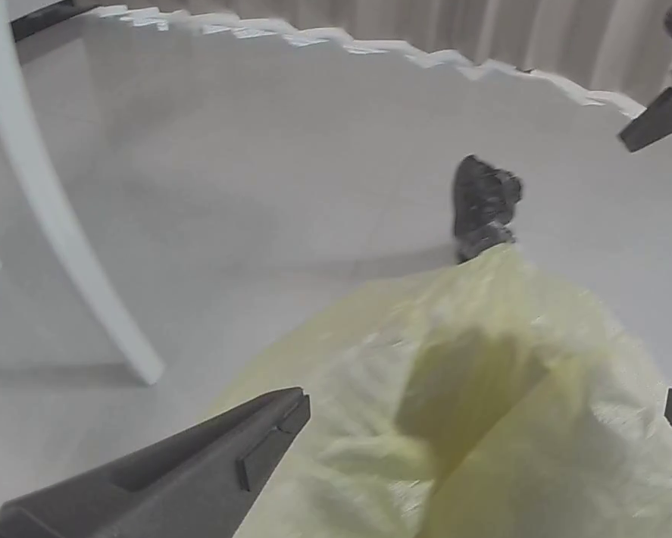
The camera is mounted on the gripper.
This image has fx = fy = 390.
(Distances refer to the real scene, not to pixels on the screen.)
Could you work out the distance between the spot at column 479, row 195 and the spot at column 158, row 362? 453 millimetres.
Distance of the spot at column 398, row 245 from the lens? 625 millimetres.
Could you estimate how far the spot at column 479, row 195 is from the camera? 474 millimetres.
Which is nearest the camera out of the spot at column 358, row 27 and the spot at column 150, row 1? The spot at column 358, row 27.
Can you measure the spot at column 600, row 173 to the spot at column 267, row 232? 720 millimetres.
